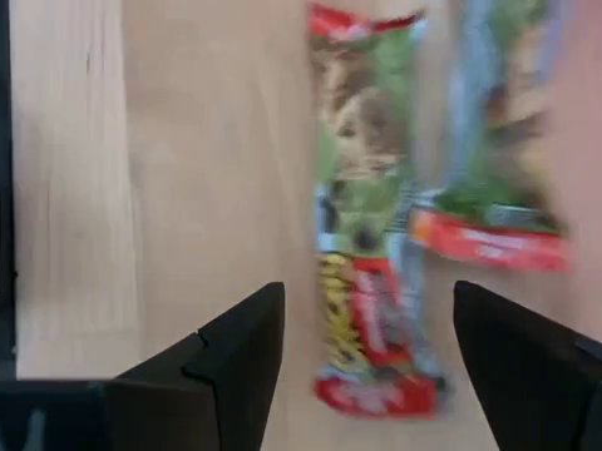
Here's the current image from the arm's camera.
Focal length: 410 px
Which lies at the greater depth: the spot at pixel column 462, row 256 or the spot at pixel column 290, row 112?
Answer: spot at pixel column 290, row 112
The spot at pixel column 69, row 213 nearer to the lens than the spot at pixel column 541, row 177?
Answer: no
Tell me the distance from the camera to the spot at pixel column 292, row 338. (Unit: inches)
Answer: 5.0
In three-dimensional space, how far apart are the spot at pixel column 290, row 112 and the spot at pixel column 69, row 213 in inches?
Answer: 3.3
